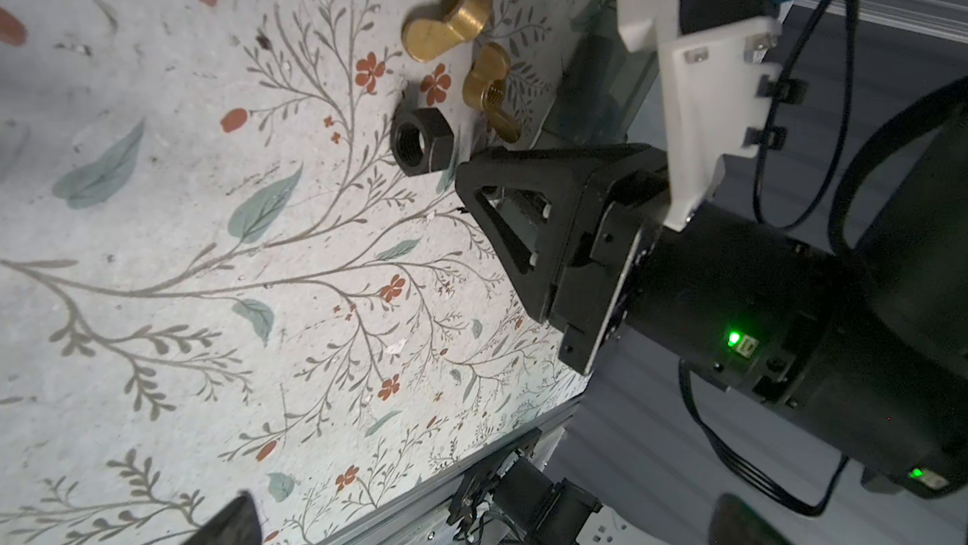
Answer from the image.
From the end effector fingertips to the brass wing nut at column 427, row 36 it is 15.0 cm.
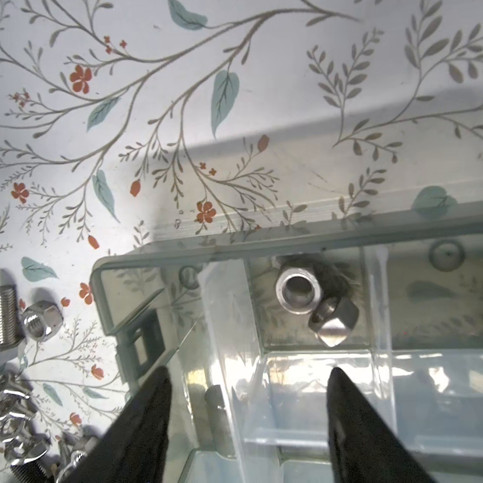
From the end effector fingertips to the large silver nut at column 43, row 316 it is 18.5 cm.
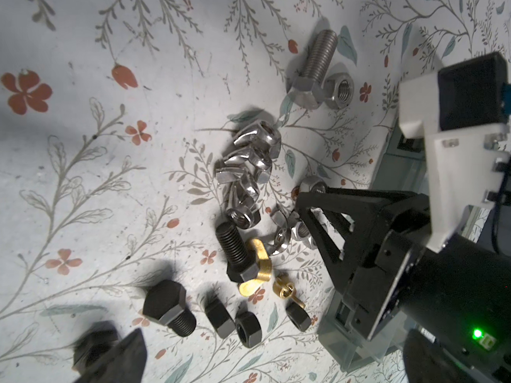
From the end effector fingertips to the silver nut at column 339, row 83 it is 18.0 cm.
